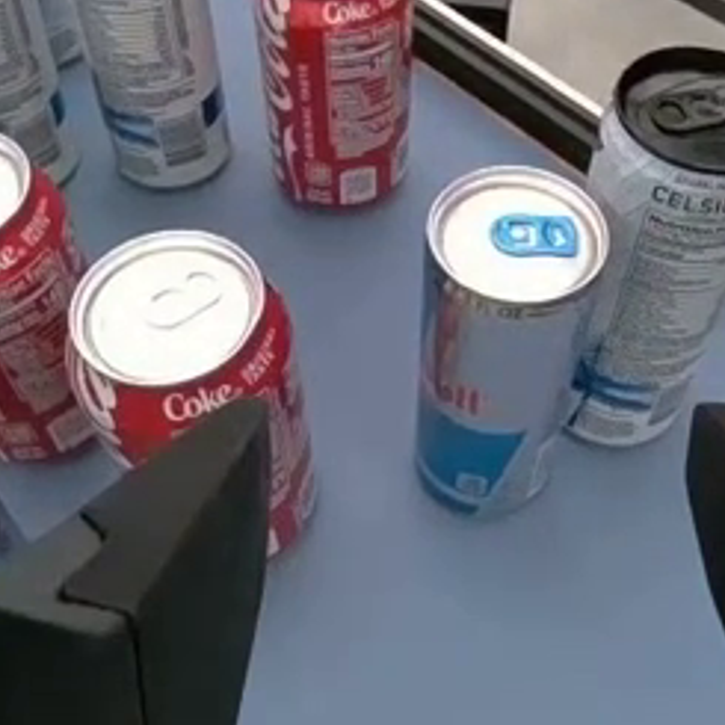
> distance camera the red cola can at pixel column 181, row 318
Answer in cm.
Roughly 26.5cm
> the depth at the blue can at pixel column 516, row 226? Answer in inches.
Roughly 10.8in
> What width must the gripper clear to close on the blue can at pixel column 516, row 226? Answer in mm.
Roughly 48mm
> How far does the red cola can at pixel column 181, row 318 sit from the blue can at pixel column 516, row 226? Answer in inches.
Roughly 3.8in
